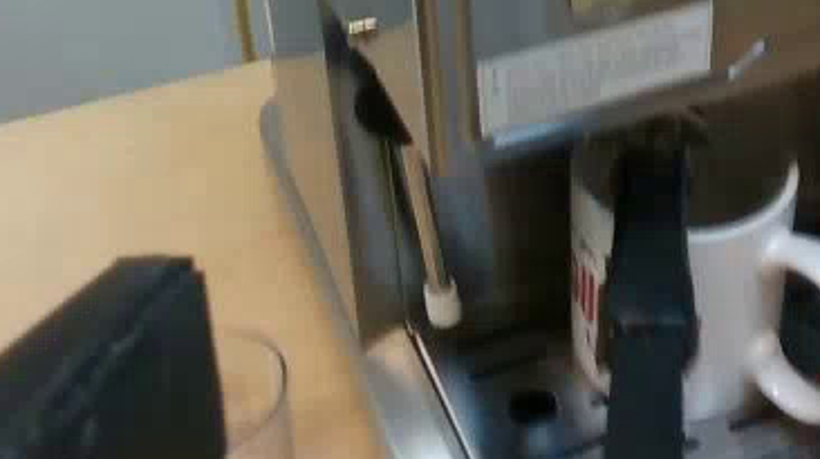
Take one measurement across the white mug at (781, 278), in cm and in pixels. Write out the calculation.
Actual size: about 8.7 cm
Edges: (780, 408), (783, 177)
Apparent size = sqrt((783 - 780)^2 + (408 - 177)^2) = 231 px
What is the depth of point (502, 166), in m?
0.503
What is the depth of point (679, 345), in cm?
35.7
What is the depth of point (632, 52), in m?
0.367
